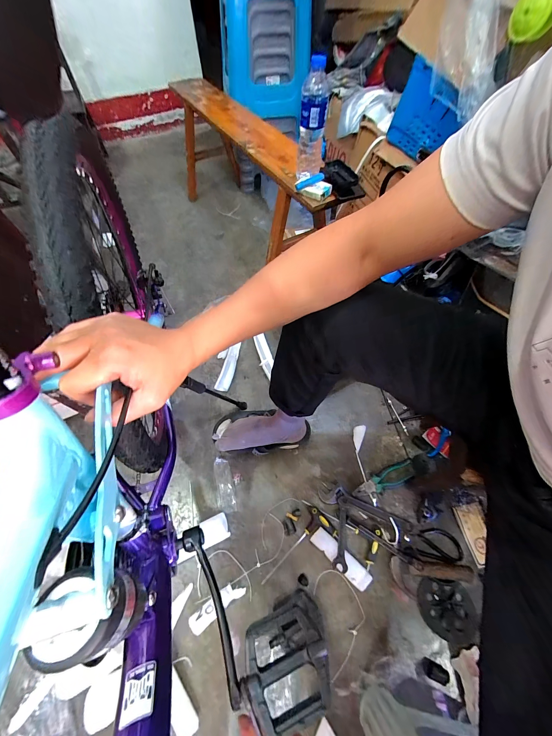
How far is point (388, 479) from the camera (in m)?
0.702
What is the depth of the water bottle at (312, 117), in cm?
65.8
